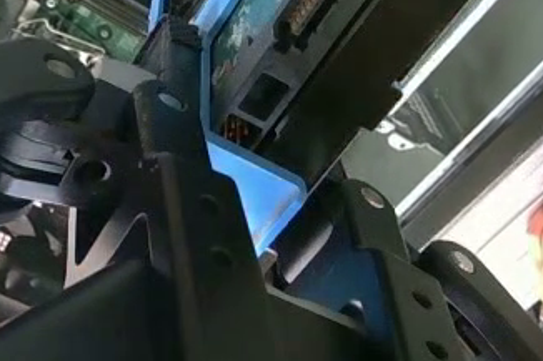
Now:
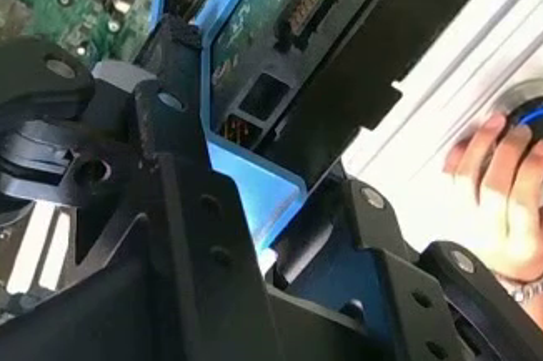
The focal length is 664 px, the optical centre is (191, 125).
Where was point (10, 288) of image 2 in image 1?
hidden
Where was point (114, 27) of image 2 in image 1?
hidden
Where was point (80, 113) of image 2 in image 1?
on the gripper
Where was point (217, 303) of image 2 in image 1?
on the gripper
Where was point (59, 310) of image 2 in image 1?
on the gripper
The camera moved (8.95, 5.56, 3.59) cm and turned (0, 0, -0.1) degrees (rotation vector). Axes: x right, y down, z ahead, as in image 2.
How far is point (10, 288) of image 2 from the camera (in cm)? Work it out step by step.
Match in image 1: hidden, so can't triangulate
Estimated depth ≈ 46.4 cm
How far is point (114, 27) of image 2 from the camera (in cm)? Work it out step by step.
Match in image 1: hidden, so can't triangulate
Estimated depth ≈ 46.9 cm
